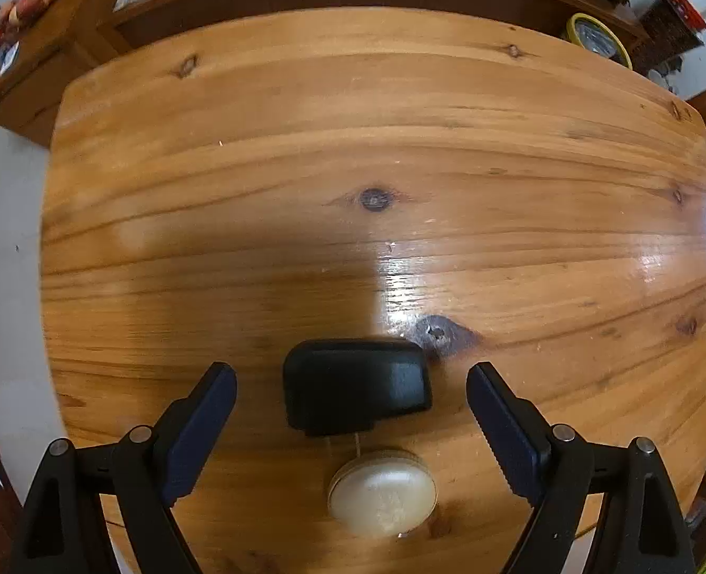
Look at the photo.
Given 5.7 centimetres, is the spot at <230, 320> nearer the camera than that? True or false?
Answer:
false
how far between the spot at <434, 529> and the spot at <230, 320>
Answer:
15.8 centimetres
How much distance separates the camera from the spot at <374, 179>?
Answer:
14.0 centimetres
